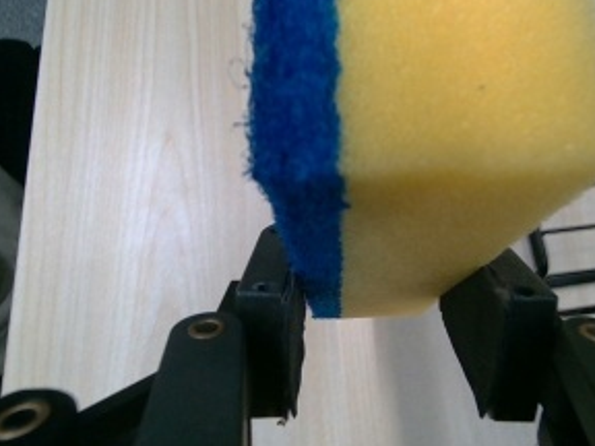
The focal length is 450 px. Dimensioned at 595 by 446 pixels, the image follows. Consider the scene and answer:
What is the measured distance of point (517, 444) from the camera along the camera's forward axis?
18.1 centimetres

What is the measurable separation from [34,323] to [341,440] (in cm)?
14.5

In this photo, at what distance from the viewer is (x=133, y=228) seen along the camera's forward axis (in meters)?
0.219

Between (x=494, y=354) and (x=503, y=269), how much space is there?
14mm

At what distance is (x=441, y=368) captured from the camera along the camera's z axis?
0.192m

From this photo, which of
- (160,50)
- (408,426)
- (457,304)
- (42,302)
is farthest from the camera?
(160,50)

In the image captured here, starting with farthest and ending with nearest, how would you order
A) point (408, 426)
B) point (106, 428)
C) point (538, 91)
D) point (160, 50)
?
point (160, 50), point (408, 426), point (106, 428), point (538, 91)

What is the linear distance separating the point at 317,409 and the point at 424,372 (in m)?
0.049

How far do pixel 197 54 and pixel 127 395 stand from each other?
0.705 ft

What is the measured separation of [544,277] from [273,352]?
172 millimetres

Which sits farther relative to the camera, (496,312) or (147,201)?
(147,201)

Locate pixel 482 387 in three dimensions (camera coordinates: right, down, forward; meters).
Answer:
(0.032, 0.029, 0.076)

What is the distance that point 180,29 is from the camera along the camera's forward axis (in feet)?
0.822

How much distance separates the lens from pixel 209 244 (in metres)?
0.214

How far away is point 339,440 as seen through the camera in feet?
0.612

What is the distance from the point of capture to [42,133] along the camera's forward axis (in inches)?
9.25

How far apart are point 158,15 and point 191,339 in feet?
0.779

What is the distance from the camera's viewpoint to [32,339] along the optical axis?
0.205 meters

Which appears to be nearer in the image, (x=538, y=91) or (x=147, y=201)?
(x=538, y=91)

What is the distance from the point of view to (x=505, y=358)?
7.0cm

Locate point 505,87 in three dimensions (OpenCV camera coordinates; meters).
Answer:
(0.018, -0.012, 0.038)

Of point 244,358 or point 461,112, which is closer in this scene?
point 461,112

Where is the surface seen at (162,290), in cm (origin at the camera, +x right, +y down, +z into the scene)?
(-6.1, 3.1, 20.9)
